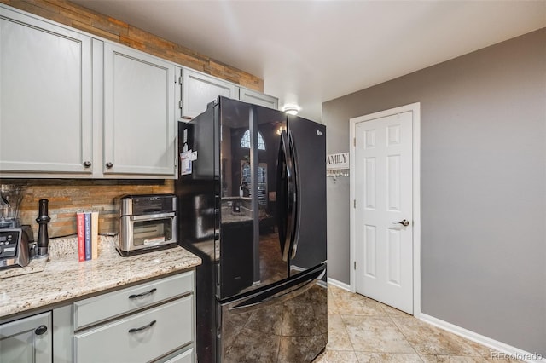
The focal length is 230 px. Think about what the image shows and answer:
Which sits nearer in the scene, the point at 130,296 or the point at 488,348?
the point at 130,296

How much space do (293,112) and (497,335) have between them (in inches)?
132

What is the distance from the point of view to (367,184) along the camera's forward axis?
2.70 m

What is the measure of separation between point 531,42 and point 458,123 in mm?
688

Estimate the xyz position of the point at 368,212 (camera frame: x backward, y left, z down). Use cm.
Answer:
(-270, -112, 37)

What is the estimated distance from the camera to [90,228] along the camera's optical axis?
53.9 inches

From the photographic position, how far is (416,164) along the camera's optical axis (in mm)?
2314

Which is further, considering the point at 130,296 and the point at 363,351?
the point at 363,351

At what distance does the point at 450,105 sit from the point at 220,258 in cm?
240

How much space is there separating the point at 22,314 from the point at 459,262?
2.91m

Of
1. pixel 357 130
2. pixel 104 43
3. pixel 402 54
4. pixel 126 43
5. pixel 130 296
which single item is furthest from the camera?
pixel 357 130

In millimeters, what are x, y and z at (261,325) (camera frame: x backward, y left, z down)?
(-1359, 69, 861)

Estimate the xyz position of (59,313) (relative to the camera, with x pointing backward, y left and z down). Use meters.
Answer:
(-0.96, 0.89, 0.55)

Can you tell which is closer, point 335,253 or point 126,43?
point 126,43

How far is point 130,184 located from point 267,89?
186 centimetres

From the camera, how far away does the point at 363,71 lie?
2.31m

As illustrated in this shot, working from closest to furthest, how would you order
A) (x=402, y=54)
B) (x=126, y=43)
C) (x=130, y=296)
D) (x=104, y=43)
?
1. (x=130, y=296)
2. (x=104, y=43)
3. (x=126, y=43)
4. (x=402, y=54)

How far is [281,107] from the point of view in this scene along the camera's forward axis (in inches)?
137

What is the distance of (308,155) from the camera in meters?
1.63

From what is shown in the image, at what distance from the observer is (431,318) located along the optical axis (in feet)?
7.30

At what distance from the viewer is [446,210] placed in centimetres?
214

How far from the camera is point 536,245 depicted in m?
1.70

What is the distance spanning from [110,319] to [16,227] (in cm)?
72
